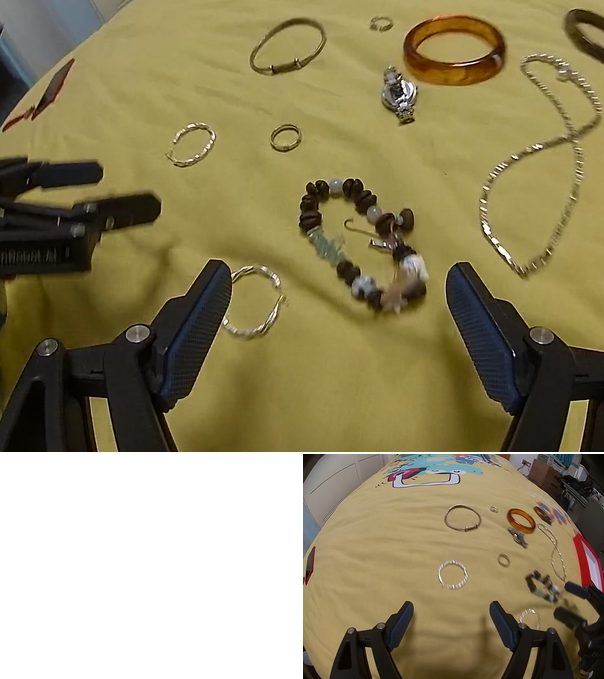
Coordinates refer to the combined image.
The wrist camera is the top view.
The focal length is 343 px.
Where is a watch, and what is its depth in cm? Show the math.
Position in the image: (398, 95)
Edges: (381, 93), (417, 97)
Size in pixels = sqrt((417 - 381)^2 + (97 - 93)^2) = 36 px
Actual size ≈ 2.3 cm
Depth = focal length * actual size / size in pixels = 343 * 2.3 / 36 = 21.9 cm
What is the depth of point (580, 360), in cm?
6.2
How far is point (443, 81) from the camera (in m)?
0.213
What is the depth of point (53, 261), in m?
0.103
